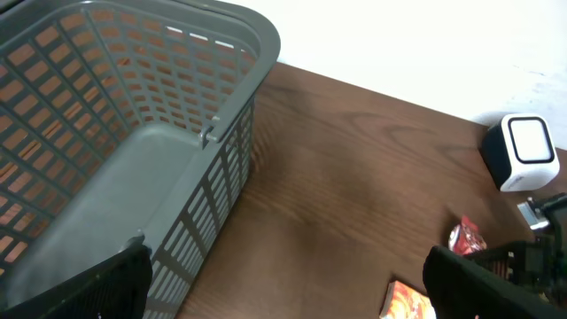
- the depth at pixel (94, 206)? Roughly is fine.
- The camera is 47 cm from pixel (94, 206).
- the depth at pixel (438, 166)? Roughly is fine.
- The camera is 55 cm from pixel (438, 166).
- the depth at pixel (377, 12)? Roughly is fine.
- The camera is 52 cm from pixel (377, 12).
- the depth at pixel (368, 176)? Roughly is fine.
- The camera is 53 cm from pixel (368, 176).
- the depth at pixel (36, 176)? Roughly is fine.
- The camera is 38 cm from pixel (36, 176).
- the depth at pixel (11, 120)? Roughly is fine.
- The camera is 33 cm from pixel (11, 120).
